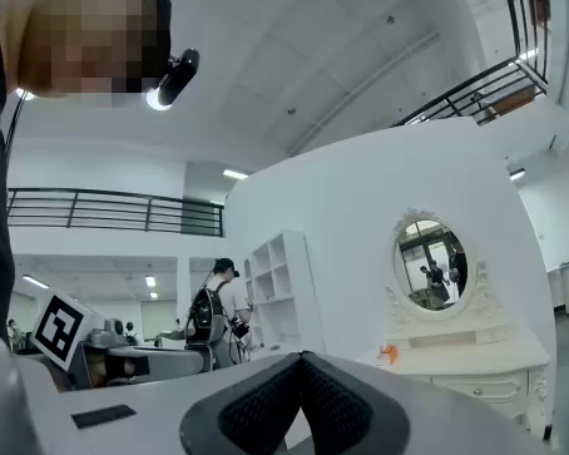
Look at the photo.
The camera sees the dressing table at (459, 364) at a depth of 0.46 m.
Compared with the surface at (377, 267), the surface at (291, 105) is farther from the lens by 3.29 m.
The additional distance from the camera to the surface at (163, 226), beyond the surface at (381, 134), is 2.03 m.
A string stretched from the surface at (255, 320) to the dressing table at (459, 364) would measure 1.98 m.
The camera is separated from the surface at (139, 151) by 3.77 m.
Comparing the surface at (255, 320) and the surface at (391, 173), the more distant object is the surface at (255, 320).
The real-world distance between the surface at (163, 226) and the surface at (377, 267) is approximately 3.70 m.
